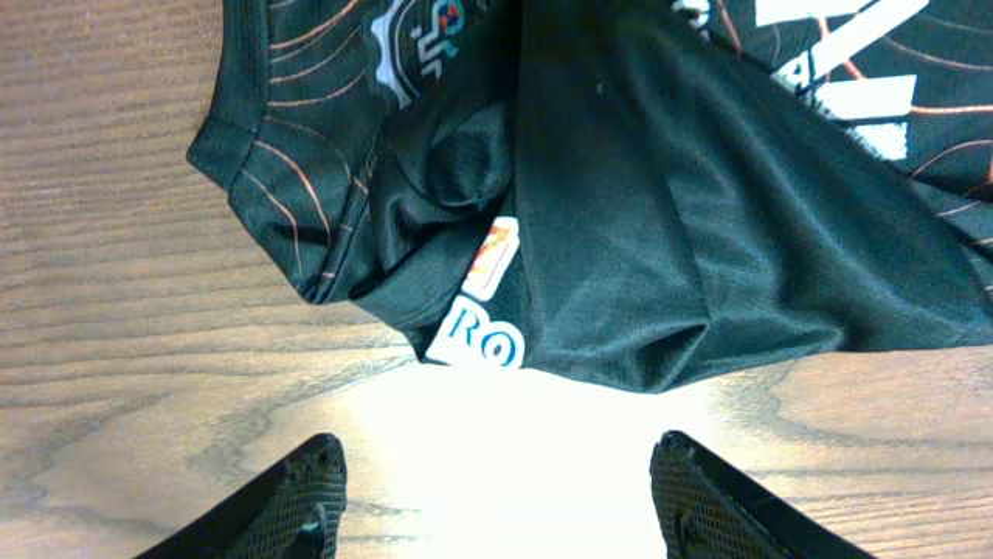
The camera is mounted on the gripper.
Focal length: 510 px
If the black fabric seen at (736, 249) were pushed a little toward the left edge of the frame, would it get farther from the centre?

No.

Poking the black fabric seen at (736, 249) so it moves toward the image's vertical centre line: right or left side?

Right.

